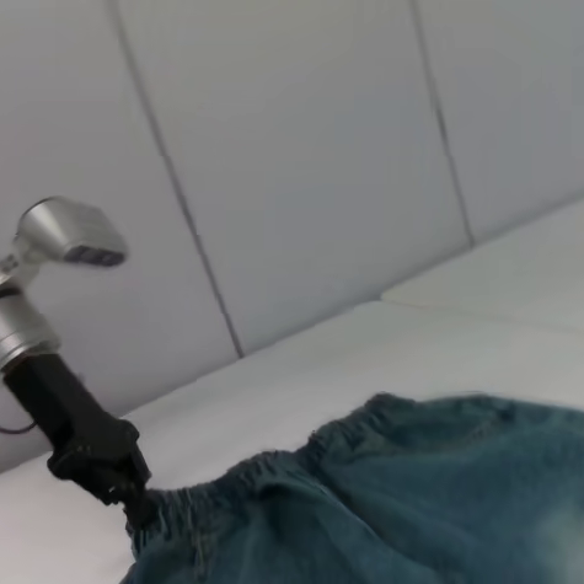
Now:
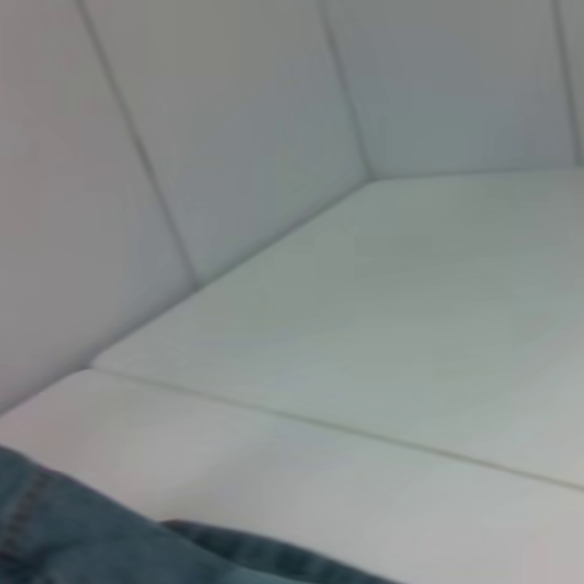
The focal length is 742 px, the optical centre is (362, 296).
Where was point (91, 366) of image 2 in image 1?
[378, 299]
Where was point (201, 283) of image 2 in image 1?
[476, 242]
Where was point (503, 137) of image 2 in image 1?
out of view
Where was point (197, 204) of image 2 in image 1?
[482, 166]
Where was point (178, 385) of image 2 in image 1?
[462, 312]
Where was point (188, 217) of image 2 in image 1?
[473, 177]
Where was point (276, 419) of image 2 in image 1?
[566, 336]
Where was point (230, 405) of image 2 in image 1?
[517, 326]
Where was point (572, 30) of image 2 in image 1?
out of view
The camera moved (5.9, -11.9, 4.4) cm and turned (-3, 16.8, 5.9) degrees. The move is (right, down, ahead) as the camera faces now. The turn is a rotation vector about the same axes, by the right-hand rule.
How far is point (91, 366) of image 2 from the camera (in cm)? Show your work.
Same point in image 1: (378, 299)
Lens distortion: small
With the camera's turn undone = (378, 299) rotated by (3, -16.8, -5.9) degrees = (154, 269)
Parallax in y = 269 - 366 = -97 px
Pixels from centre = 269 - 296 = -27 px
Depth = (focal length · move down - pixels from centre · move ahead) / parallax = (742 · (-11.9) - (-27) · 4.4) / (-97) = (-8829.8 - (-118.8)) / (-97) = -8711 / (-97) = 89.8 cm
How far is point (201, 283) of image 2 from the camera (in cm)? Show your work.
Same point in image 1: (476, 242)
Lens distortion: small
With the camera's turn undone = (476, 242) rotated by (3, -16.8, -5.9) degrees = (249, 202)
Parallax in y = 202 - 283 = -81 px
Pixels from centre = 202 - 296 = -94 px
Depth = (focal length · move down - pixels from centre · move ahead) / parallax = (742 · (-11.9) - (-94) · 4.4) / (-81) = (-8829.8 - (-413.6)) / (-81) = -8416.2 / (-81) = 103.9 cm
